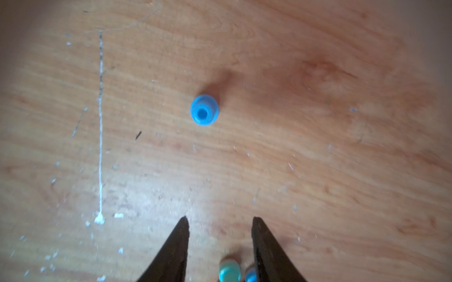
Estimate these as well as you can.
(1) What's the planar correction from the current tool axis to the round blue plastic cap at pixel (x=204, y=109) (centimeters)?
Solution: Move the gripper 1.4 cm left and 5.2 cm up.
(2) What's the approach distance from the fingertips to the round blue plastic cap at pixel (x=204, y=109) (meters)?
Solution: 0.054 m more.
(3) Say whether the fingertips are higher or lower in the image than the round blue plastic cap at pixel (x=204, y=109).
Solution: In the image, the fingertips appear lower than the round blue plastic cap at pixel (x=204, y=109).
